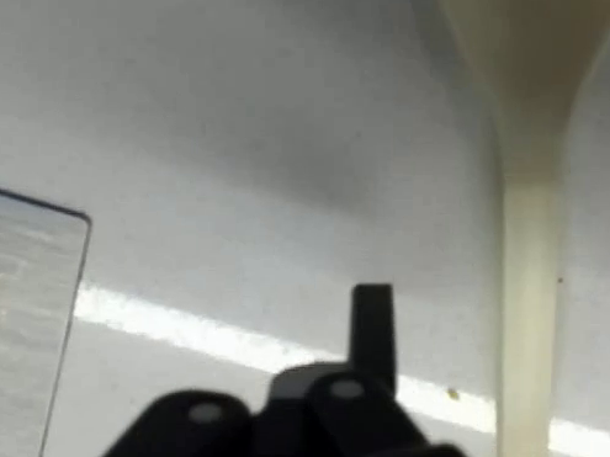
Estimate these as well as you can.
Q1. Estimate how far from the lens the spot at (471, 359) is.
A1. About 7.3 in from the camera.

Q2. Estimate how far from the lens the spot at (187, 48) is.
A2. About 6.7 in from the camera.

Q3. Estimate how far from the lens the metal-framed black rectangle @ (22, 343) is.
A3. About 7.5 in from the camera.

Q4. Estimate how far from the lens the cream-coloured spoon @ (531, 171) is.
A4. About 6.8 in from the camera.

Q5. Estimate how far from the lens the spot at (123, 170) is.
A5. About 7.0 in from the camera.

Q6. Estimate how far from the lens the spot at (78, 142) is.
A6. About 7.0 in from the camera.

